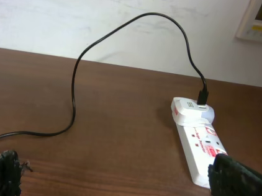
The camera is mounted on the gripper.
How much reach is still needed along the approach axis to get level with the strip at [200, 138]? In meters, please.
I'd say 0.201 meters.

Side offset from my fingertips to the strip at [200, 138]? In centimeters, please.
Maybe 13.8 centimeters right.

